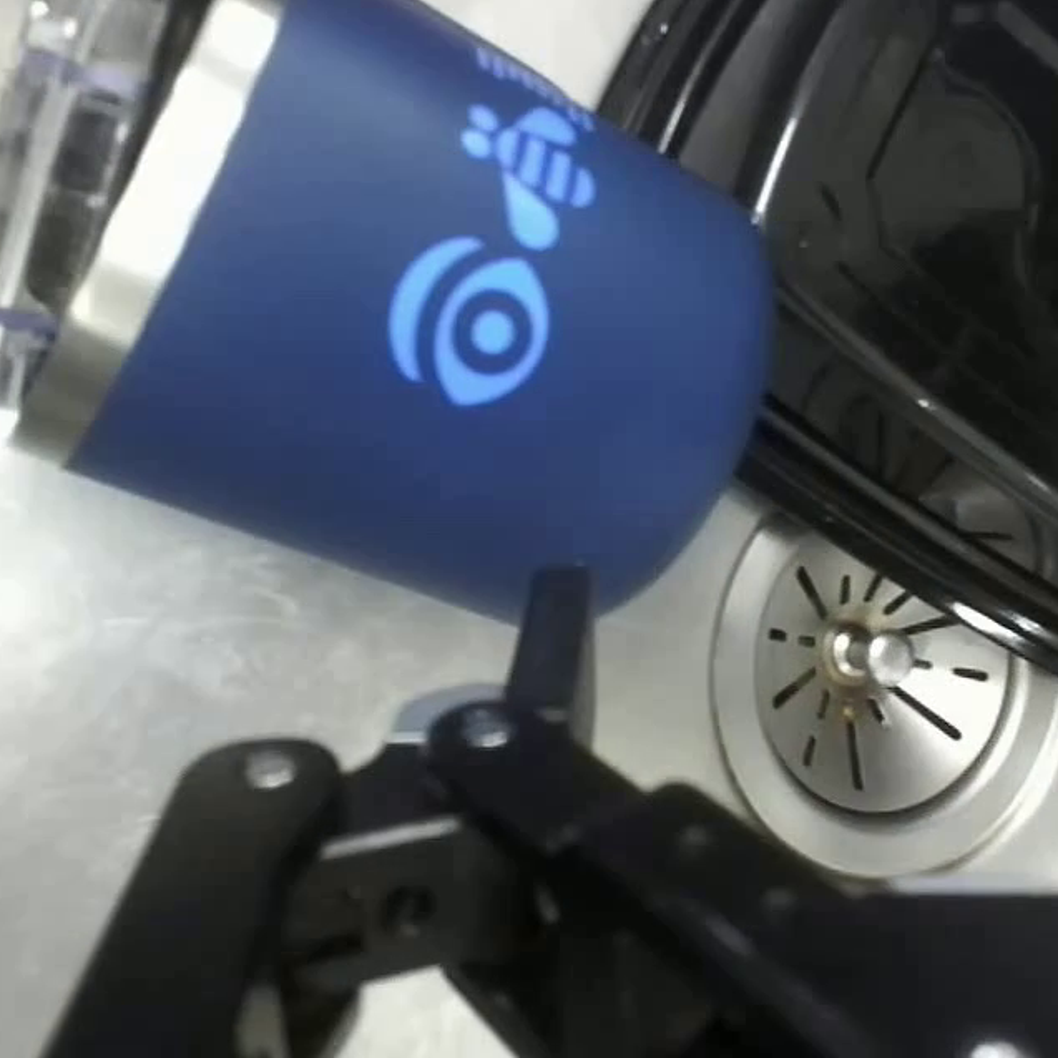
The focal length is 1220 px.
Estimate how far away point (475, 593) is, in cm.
19.5
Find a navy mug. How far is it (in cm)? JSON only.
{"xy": [354, 304], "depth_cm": 16.2}
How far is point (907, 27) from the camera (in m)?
0.254
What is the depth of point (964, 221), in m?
0.263
